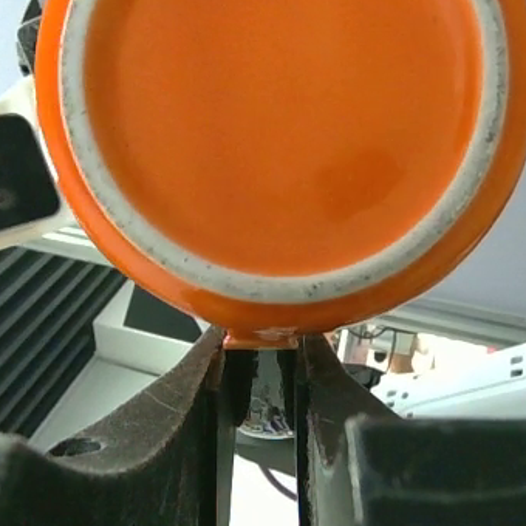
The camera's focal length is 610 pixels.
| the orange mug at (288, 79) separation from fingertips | 66 millimetres |
